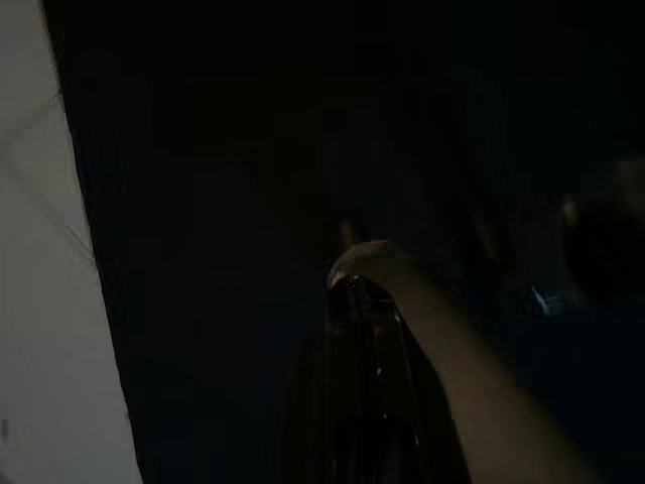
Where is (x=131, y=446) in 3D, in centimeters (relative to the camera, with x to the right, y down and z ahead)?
(-30.1, 31.7, 62.3)

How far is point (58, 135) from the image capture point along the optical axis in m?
0.57

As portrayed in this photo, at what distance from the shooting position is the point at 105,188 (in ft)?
2.01

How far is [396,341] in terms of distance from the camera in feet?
0.28

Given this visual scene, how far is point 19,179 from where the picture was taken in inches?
22.35

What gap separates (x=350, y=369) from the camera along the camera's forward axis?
0.253ft

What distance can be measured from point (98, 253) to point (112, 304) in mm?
81

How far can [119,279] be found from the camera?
0.62 meters

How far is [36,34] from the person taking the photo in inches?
21.92

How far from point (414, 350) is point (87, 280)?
2.042 feet

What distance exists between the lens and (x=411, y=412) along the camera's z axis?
0.07 meters

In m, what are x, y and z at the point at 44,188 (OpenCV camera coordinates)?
(-0.402, -0.077, 0.575)

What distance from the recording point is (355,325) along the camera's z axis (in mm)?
86

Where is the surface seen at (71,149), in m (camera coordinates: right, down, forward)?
(-0.364, -0.132, 0.574)

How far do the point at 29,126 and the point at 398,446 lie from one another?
0.69 meters
